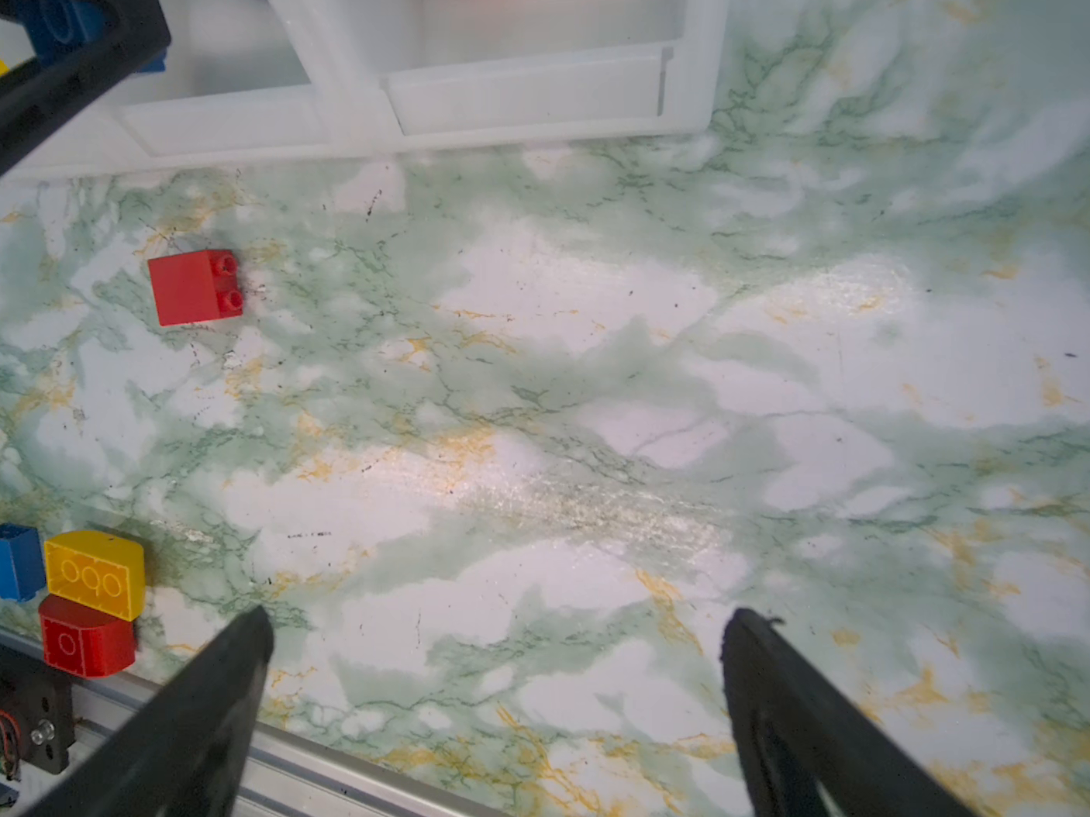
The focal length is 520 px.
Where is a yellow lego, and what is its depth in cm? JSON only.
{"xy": [96, 563], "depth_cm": 29.6}
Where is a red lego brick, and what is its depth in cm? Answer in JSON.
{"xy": [194, 280], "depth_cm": 25.4}
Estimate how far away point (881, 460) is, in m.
0.193
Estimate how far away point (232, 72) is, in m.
0.243
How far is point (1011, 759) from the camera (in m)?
0.195
